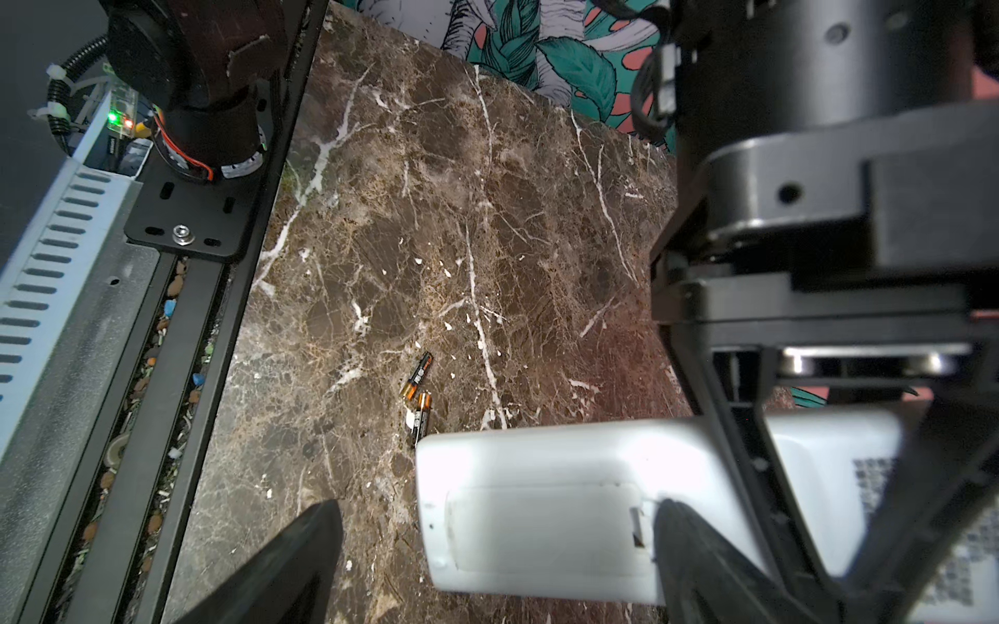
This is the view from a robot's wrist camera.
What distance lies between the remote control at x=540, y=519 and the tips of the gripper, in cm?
1.8
